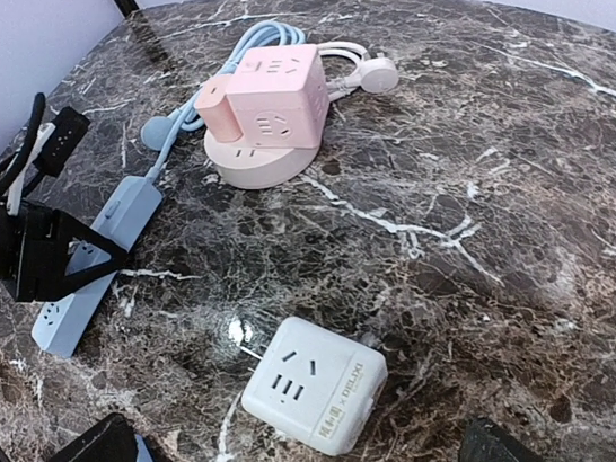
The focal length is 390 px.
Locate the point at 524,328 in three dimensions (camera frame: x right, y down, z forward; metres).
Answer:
(0.138, 0.061, 0.215)

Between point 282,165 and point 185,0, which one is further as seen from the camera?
point 185,0

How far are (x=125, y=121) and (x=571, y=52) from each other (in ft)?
1.769

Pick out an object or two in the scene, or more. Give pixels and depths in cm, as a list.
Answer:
- pink socket cube (265, 122): 27.7 cm
- white plug cube (314, 383): 17.5 cm

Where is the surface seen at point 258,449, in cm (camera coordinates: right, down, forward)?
(-3.0, 13.7, 21.5)

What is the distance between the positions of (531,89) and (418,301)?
24.6cm

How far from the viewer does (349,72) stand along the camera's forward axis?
380mm

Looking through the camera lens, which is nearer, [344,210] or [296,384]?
[296,384]

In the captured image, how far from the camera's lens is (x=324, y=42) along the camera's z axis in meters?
0.422

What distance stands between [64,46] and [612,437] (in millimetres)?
957

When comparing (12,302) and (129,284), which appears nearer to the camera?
(129,284)

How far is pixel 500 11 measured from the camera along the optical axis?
1.295ft

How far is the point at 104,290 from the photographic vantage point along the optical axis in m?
0.290

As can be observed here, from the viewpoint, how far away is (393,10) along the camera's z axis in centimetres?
43.3

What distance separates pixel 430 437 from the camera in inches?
7.74

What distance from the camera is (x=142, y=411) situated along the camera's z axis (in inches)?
9.54

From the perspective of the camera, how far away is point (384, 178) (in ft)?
0.983

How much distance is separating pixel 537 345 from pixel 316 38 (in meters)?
0.400
